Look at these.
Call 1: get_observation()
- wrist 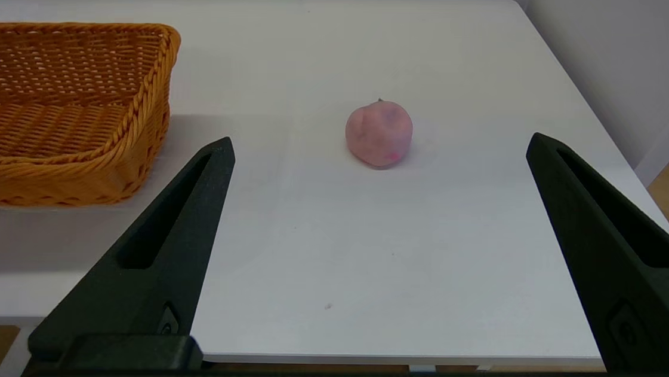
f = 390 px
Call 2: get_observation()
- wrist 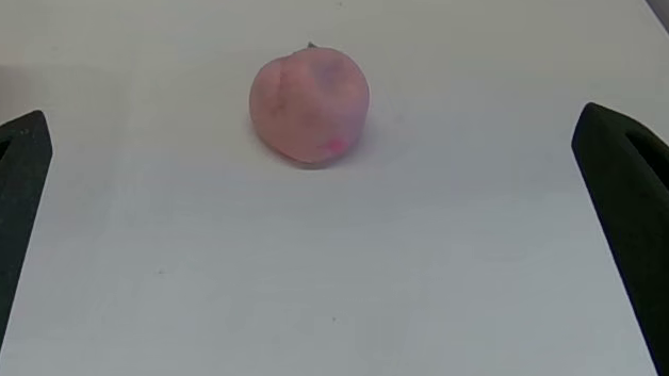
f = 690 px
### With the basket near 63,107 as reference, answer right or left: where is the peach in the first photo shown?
Right

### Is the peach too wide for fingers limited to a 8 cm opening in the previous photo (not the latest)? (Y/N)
N

